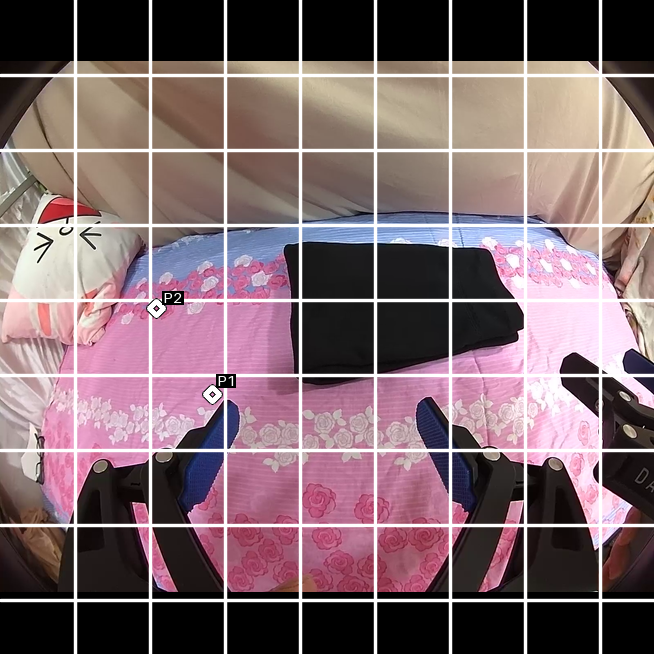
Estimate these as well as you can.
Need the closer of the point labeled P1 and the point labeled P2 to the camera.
The point labeled P1.

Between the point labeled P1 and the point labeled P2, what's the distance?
252 millimeters.

